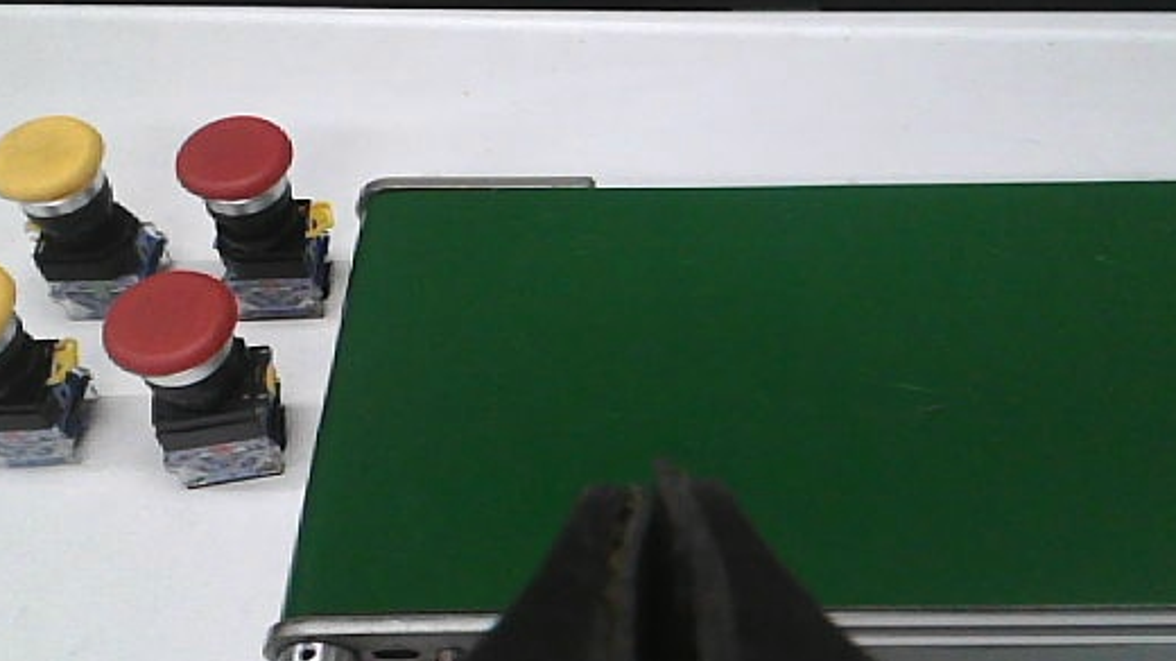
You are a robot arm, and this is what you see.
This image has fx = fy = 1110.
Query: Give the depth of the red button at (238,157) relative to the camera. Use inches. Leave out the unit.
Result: 15
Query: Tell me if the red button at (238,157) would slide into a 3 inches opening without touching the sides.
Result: Yes.
